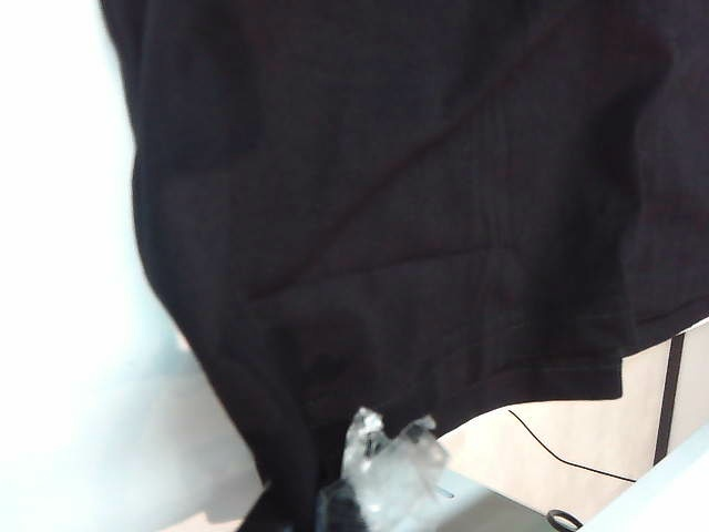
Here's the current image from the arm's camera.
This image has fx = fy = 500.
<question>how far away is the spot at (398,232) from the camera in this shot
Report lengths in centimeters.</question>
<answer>14.3 cm</answer>
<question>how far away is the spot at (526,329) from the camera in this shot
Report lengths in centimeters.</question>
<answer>19.3 cm</answer>
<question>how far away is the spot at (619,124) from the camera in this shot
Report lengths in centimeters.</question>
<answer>18.4 cm</answer>
